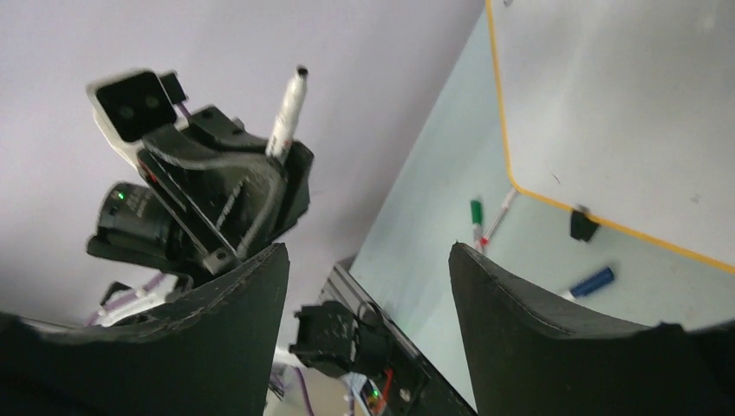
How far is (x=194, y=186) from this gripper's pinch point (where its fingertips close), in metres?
0.14

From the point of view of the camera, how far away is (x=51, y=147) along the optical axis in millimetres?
607

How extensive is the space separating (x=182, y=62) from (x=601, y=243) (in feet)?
2.26

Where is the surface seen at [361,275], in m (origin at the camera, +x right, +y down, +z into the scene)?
(-0.017, 0.128, 0.730)

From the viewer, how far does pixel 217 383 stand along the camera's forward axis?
8.0 centimetres

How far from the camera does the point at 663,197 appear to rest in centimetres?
28.7

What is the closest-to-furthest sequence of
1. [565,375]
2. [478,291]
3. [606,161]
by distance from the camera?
[565,375] → [478,291] → [606,161]

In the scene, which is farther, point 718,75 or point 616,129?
point 616,129

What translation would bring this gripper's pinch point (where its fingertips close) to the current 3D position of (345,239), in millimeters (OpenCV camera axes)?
(-56, 51, 696)

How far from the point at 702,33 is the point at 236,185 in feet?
0.97

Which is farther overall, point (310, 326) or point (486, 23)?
point (486, 23)

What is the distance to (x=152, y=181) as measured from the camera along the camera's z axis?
9.68 inches

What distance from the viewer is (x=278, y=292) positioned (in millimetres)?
133

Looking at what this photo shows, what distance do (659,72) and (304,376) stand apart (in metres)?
0.73

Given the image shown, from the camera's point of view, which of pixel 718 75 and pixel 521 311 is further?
pixel 718 75

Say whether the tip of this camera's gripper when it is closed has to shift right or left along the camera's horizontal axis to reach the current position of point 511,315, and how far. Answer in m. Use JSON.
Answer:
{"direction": "right", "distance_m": 0.032}

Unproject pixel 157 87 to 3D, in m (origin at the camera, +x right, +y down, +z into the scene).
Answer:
(-0.152, -0.087, 0.264)

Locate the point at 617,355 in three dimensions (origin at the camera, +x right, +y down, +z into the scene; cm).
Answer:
(3.2, 1.9, 4.8)

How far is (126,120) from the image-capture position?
25.3cm

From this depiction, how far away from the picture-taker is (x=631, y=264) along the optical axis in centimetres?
33.6

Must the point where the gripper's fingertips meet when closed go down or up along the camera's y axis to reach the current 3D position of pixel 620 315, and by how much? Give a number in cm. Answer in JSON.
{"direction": "down", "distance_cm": 7.7}

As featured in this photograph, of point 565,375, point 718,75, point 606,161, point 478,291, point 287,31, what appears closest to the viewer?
point 565,375

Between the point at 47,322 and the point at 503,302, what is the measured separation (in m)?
0.85

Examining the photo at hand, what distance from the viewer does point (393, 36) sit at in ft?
2.55

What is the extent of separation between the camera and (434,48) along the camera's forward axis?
0.82m

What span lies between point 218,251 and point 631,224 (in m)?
0.34

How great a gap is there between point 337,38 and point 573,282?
613mm
